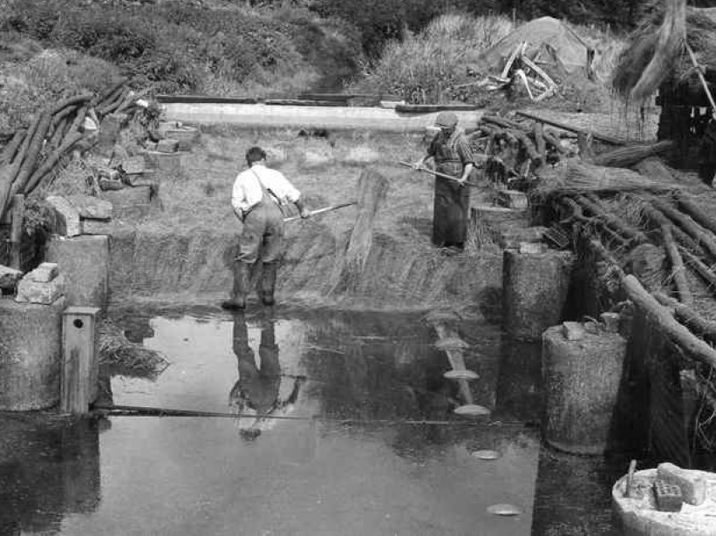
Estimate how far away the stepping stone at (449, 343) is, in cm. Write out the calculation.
Edge pixels: (434, 344), (468, 344)
Physical span: about 32.3 cm
Span in the image = 468 - 434 = 34 px
Focal length: about 1140 px
Distance from the camera = focal length * physical span / span in the image = 1140 * 32.3 / 34 = 1083.0 cm
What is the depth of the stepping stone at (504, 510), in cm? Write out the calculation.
Edge pixels: (486, 509), (521, 511)
Physical span: about 21.9 cm
Span in the image = sqrt((521 - 486)^2 + (511 - 509)^2) = 35 px
Distance from the camera = focal length * physical span / span in the image = 1140 * 21.9 / 35 = 713.3 cm
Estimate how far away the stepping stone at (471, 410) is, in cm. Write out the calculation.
Edge pixels: (453, 410), (490, 410)
Physical span: about 29.1 cm
Span in the image = 490 - 453 = 37 px
Distance from the camera = focal length * physical span / span in the image = 1140 * 29.1 / 37 = 896.6 cm
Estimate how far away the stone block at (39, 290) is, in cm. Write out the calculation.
Edge pixels: (16, 291), (63, 290)
Physical span: about 35.6 cm
Span in the image = sqrt((63 - 16)^2 + (291 - 290)^2) = 47 px
Distance from the camera = focal length * physical span / span in the image = 1140 * 35.6 / 47 = 863.5 cm
